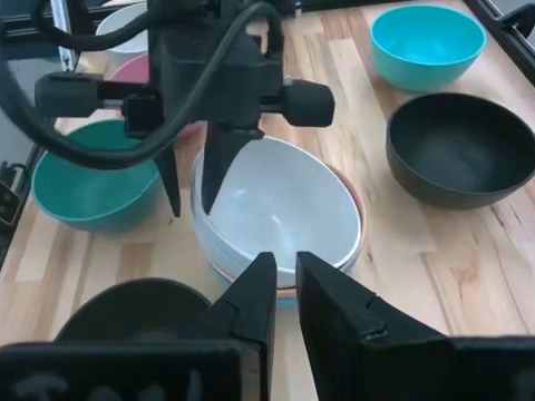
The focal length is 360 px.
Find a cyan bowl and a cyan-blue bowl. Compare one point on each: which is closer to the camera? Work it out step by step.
Cyan bowl: pixel (100, 201), depth ≈ 44.8 cm
Cyan-blue bowl: pixel (428, 38), depth ≈ 54.7 cm
Depths: 44.8 < 54.7
Closer to the camera: cyan bowl
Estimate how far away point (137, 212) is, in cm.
38.9
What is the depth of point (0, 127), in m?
1.904
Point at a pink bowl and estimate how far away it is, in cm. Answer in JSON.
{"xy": [133, 72], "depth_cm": 52.0}
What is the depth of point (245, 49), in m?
0.179
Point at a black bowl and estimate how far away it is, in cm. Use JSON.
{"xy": [463, 144], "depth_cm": 43.3}
